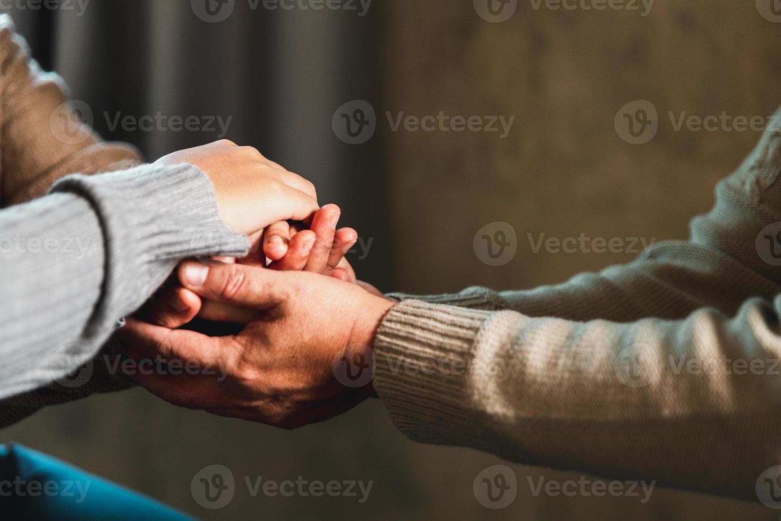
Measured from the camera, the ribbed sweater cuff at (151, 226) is forty-nine centimetres away.
